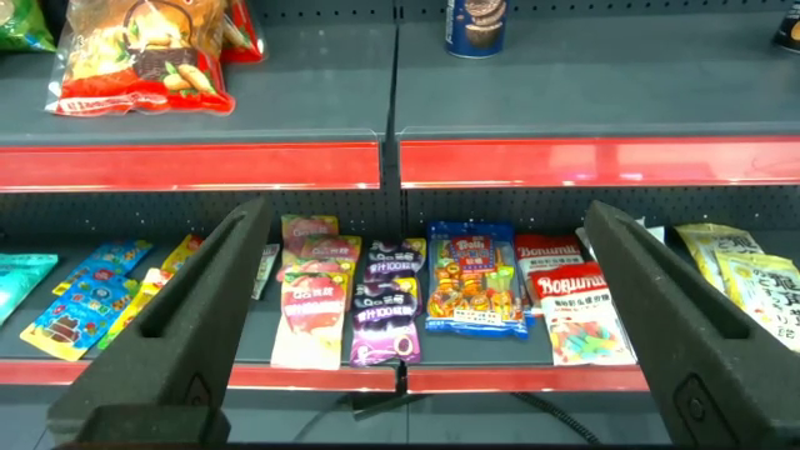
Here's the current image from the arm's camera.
[request] Suppose the planner flips the frame vertically. Which side, left or right, holds the red-and-white packet seen at (588, 333)?
[reply] Right.
[request] If this image were displayed mirrored, would the red-and-white packet seen at (588, 333) show up on the right or left half?
[reply] Left.
